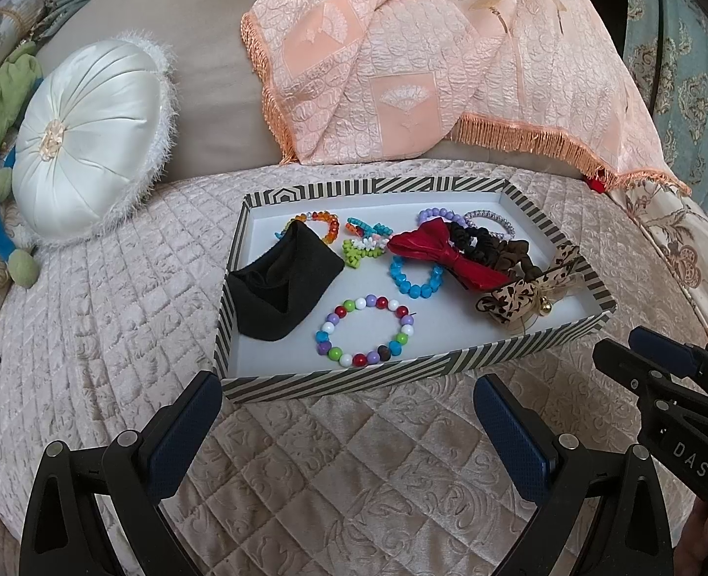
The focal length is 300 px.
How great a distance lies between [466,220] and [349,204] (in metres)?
0.14

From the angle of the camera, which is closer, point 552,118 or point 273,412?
point 273,412

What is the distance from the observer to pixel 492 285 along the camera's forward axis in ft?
0.67

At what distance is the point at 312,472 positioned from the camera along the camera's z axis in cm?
15.4

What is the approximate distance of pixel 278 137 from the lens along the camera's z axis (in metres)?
0.43

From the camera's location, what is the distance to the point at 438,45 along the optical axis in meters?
0.35

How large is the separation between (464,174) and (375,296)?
0.31m

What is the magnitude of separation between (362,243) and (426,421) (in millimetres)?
165

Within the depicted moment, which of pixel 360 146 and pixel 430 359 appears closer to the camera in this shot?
pixel 430 359

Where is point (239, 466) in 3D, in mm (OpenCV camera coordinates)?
(-70, 109, 153)

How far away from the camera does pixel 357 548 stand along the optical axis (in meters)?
0.12

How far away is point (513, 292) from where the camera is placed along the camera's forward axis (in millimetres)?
199

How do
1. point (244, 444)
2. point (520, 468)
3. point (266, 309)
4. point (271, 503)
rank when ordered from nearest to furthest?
1. point (520, 468)
2. point (271, 503)
3. point (244, 444)
4. point (266, 309)

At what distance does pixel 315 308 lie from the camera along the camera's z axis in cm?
24.2

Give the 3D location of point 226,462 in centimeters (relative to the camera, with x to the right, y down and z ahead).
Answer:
(-7.9, 10.8, 15.4)

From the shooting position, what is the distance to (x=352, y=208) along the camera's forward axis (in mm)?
337

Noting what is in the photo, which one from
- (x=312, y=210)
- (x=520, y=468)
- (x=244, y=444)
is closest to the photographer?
(x=520, y=468)

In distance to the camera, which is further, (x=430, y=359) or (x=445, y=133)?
(x=445, y=133)

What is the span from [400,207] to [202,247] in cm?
23.2

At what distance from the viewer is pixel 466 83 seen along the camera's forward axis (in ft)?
1.19

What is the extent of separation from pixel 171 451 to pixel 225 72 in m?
0.54

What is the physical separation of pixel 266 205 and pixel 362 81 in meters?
0.26

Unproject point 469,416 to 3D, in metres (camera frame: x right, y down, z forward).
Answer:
(0.077, 0.084, 0.177)
